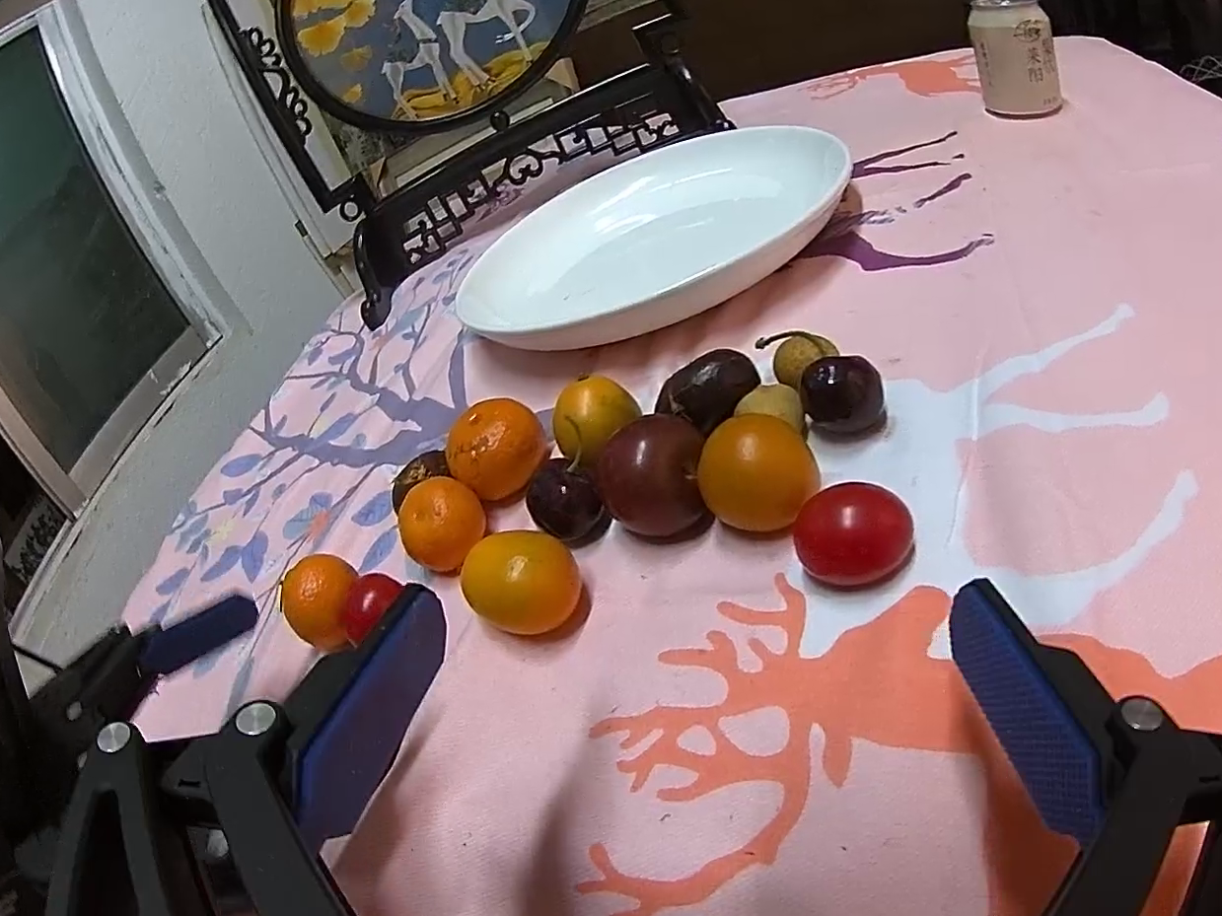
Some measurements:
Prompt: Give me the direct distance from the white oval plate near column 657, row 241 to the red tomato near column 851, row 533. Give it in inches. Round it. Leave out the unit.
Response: 11

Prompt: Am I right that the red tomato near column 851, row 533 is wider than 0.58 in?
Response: Yes.

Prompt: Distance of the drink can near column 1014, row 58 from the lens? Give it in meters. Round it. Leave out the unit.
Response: 0.34

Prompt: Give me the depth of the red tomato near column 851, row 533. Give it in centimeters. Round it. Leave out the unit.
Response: 16

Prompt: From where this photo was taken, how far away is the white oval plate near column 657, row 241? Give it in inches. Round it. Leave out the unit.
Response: 15

